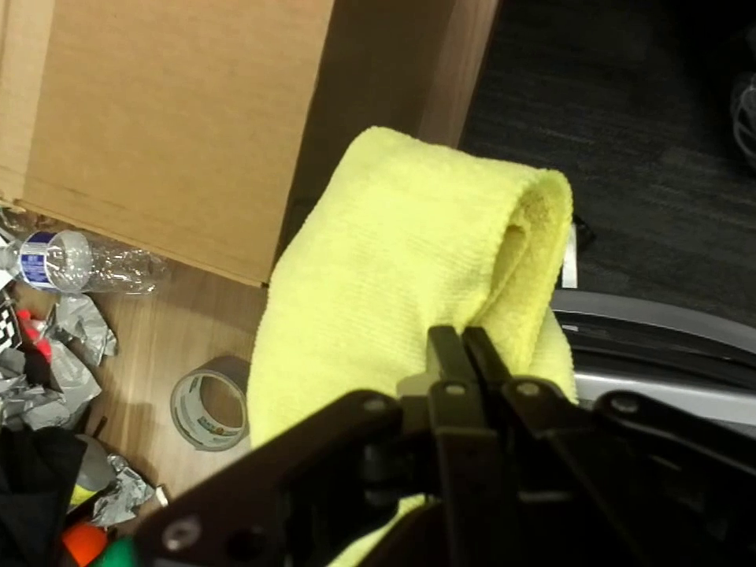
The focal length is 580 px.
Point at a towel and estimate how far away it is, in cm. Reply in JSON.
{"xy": [427, 249], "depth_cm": 16.2}
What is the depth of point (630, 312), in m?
0.688
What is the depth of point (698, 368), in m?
0.653
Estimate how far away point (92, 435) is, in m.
0.691
